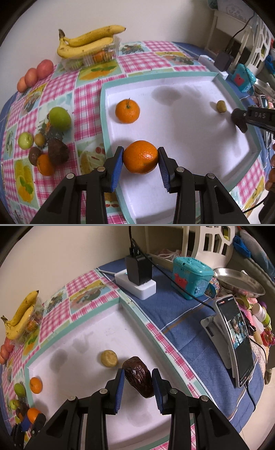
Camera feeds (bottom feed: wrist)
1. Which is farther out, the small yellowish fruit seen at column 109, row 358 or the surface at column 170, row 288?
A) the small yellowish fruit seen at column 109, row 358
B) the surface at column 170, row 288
B
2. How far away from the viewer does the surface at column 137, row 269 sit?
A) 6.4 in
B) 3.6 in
A
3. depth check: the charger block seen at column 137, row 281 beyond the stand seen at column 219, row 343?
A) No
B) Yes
B
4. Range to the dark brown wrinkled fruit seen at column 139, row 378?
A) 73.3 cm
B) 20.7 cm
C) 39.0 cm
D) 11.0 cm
D
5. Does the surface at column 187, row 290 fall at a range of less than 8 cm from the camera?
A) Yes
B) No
B
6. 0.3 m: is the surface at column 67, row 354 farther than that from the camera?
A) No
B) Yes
A
